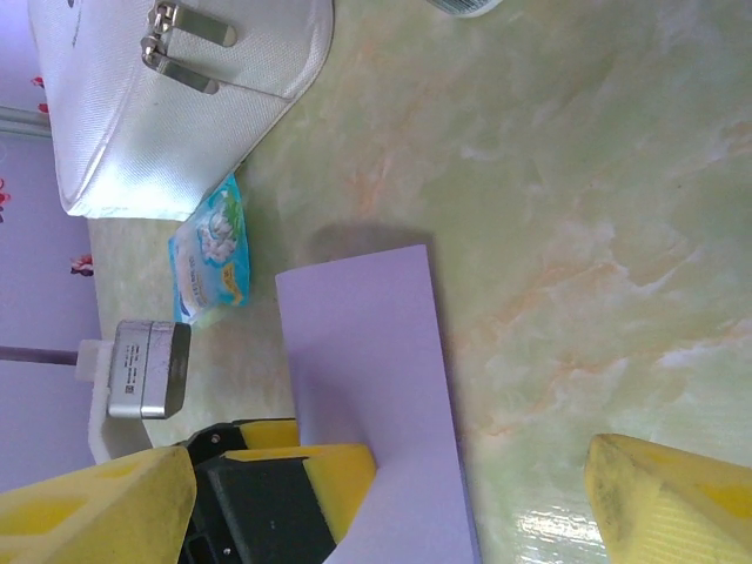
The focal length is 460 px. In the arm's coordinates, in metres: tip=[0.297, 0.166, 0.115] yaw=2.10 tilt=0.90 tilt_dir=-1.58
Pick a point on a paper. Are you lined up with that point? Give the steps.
Paper: at (358, 316)
Spot straight below the gripper: (596, 376)
Offset right in the image ≈ -0.102 m
Offset up in the image ≈ 0.018 m
Image right, in the arm's axes = (cos(yaw), sin(yaw)) = (cos(2.10), sin(2.10)) = (-0.505, 0.863)
Image up, in the arm's axes = (-sin(yaw), cos(yaw)) = (-0.863, -0.505)
Move = offset right * image right + offset up * image up = -0.102 * (-0.505, 0.863) + 0.018 * (-0.863, -0.505) = (0.036, -0.097) m
New position = tip + move = (0.297, 0.166) + (0.036, -0.097) = (0.333, 0.069) m
Distance to move = sqrt(0.036^2 + (-0.097)^2) = 0.103 m
Lined up (within 0.02 m)? 0.103 >= 0.02, so no
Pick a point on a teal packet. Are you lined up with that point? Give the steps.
Teal packet: at (209, 259)
Spot straight below the gripper: (596, 376)
Offset right in the image ≈ -0.263 m
Offset up in the image ≈ 0.052 m
Image right, in the arm's axes = (cos(yaw), sin(yaw)) = (cos(2.10), sin(2.10)) = (-0.505, 0.863)
Image up, in the arm's axes = (-sin(yaw), cos(yaw)) = (-0.863, -0.505)
Move = offset right * image right + offset up * image up = -0.263 * (-0.505, 0.863) + 0.052 * (-0.863, -0.505) = (0.088, -0.253) m
New position = tip + move = (0.297, 0.166) + (0.088, -0.253) = (0.385, -0.087) m
Distance to move = sqrt(0.088^2 + (-0.253)^2) = 0.268 m
Lined up (within 0.02 m)? 0.268 >= 0.02, so no
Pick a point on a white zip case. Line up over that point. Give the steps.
White zip case: at (166, 91)
Spot straight below the gripper: (596, 376)
Offset right in the image ≈ -0.183 m
Offset up in the image ≈ 0.137 m
Image right, in the arm's axes = (cos(yaw), sin(yaw)) = (cos(2.10), sin(2.10)) = (-0.505, 0.863)
Image up, in the arm's axes = (-sin(yaw), cos(yaw)) = (-0.863, -0.505)
Move = offset right * image right + offset up * image up = -0.183 * (-0.505, 0.863) + 0.137 * (-0.863, -0.505) = (-0.026, -0.227) m
New position = tip + move = (0.297, 0.166) + (-0.026, -0.227) = (0.271, -0.061) m
Distance to move = sqrt((-0.026)^2 + (-0.227)^2) = 0.228 m
Already lined up (within 0.02 m)? 0.228 >= 0.02, so no
